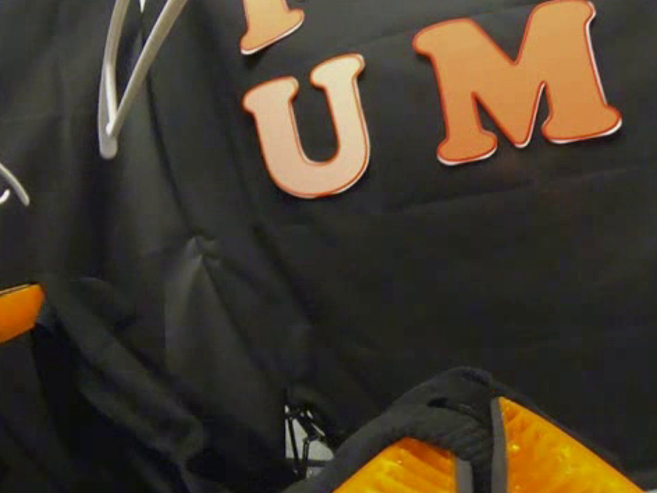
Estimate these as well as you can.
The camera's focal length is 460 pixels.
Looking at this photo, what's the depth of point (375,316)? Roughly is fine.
105cm
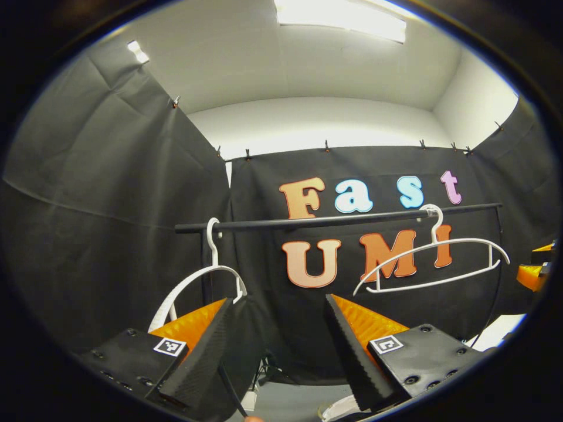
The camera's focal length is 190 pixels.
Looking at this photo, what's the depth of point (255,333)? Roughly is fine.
87cm
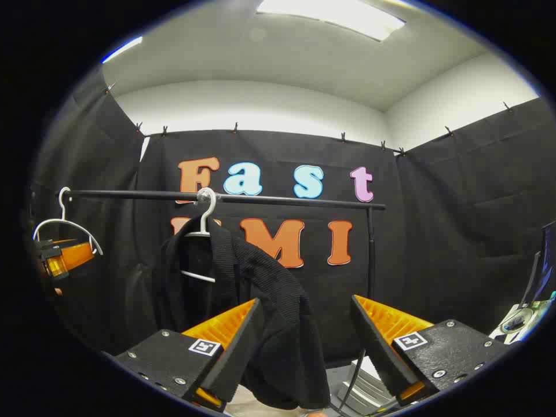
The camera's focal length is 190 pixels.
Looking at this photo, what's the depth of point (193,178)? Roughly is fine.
114cm
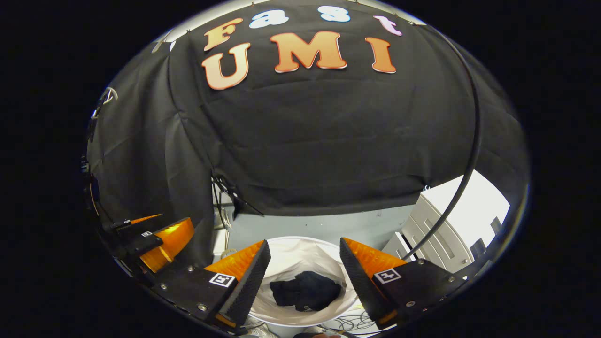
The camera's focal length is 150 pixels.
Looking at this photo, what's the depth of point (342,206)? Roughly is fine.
118cm
